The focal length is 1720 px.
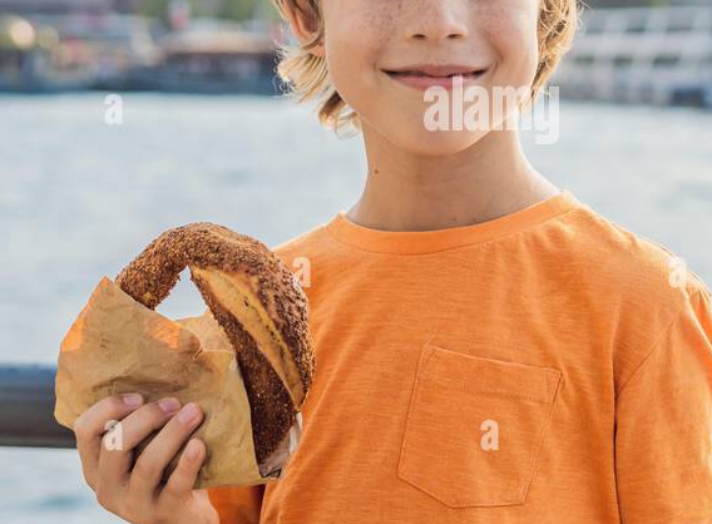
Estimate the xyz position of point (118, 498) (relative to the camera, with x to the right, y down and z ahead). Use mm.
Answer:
(-107, 106, 796)

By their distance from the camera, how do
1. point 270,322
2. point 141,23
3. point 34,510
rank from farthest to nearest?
point 141,23 → point 34,510 → point 270,322

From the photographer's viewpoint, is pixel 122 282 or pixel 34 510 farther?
pixel 34 510

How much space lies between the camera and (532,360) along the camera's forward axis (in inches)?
32.1

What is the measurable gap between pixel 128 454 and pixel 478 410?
0.16m

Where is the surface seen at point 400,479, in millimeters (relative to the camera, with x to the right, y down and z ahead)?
(21, 103, 827)

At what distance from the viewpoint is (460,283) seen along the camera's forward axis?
0.84m

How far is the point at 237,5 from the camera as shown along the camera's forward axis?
47.4 m

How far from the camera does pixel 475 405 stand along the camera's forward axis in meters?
0.82

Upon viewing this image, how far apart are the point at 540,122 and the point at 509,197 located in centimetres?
24

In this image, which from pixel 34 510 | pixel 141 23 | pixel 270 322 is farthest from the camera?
pixel 141 23

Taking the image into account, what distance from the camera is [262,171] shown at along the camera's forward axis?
2183 cm

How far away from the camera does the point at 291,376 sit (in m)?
0.80

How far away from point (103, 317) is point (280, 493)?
0.14 metres

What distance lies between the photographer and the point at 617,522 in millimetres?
815

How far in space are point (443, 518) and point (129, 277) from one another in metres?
0.19

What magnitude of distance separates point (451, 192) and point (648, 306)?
4.8 inches

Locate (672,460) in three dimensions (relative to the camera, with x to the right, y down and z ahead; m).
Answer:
(0.15, 0.09, 0.79)

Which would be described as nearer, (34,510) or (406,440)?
(406,440)

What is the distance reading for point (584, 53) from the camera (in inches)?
1424

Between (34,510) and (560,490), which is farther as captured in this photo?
(34,510)

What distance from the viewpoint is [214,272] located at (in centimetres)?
81

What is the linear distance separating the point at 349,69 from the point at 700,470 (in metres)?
0.26
